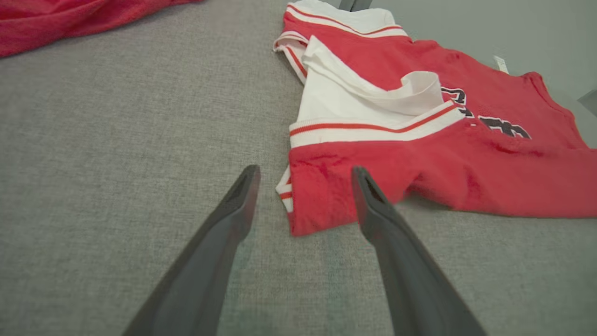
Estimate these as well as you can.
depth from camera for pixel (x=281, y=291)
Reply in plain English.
Pixel (x=281, y=291) sits about 11.3 cm away.

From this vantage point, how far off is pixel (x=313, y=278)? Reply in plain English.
About 12.0 cm.

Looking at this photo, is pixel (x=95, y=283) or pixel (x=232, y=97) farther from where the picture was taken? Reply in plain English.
Farther: pixel (x=232, y=97)

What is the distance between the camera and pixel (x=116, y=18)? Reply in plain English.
It's 16.8 cm away.

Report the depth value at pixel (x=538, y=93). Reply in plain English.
That's 32.7 cm.

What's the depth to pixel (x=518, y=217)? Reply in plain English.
17.9 cm from the camera.

